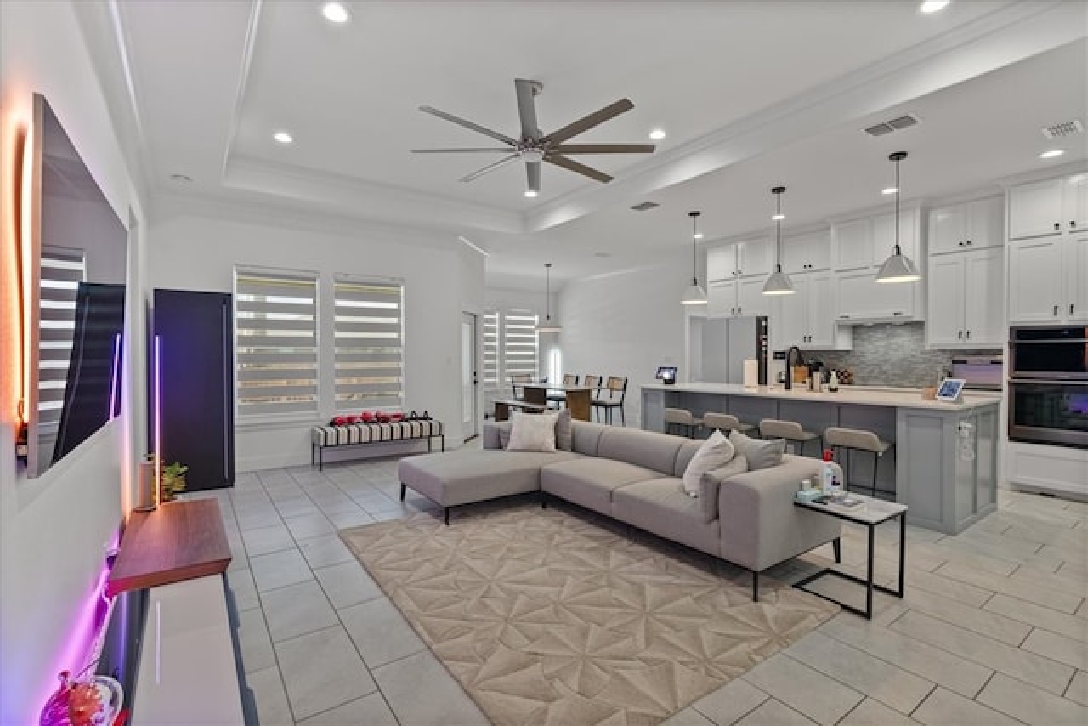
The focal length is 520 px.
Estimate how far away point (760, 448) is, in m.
3.32
